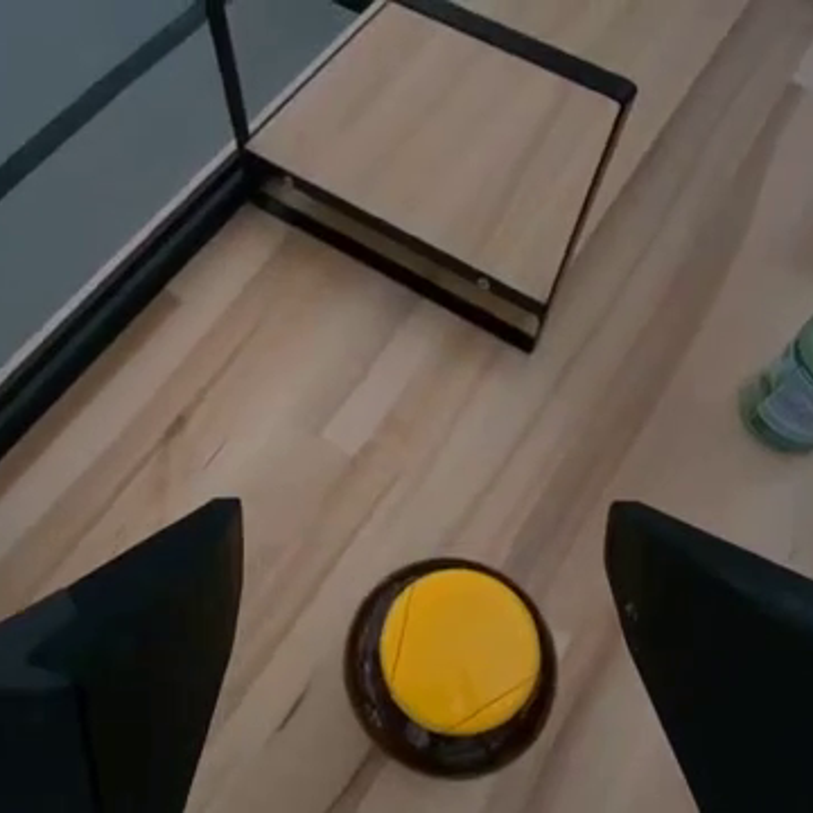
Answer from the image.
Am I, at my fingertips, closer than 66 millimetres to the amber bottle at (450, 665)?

no

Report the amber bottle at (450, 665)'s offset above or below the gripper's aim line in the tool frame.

85 millimetres down

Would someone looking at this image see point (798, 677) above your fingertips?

no

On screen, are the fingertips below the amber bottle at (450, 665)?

no

